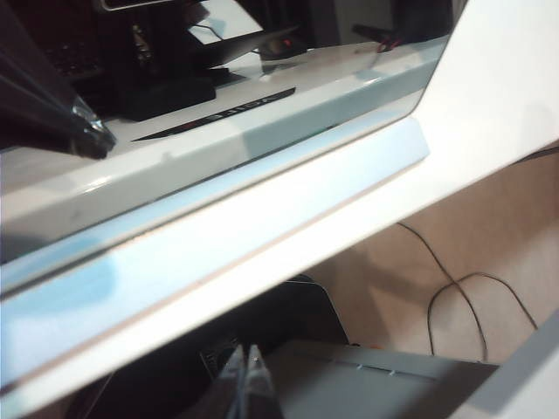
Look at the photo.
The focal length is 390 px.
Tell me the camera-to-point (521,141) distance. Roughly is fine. 20 centimetres
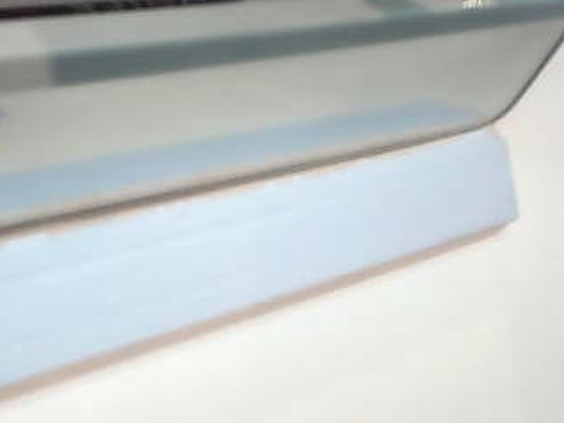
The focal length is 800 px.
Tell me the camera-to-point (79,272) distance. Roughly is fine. 13 centimetres
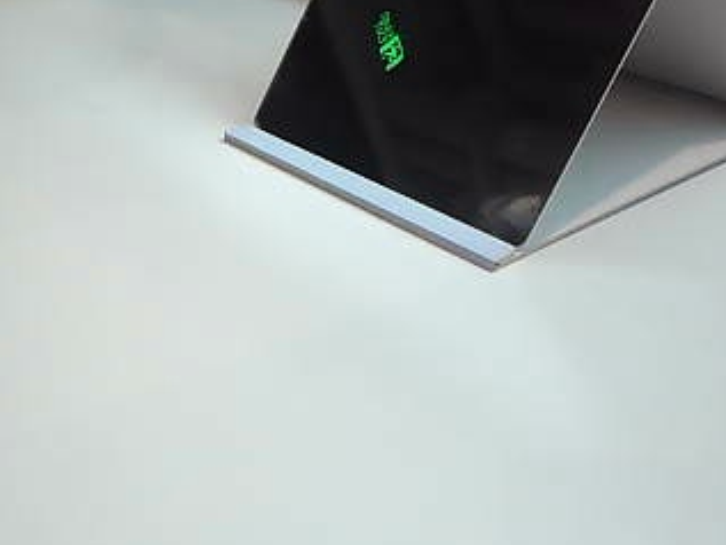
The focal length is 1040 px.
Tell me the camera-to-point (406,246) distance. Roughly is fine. 51 centimetres
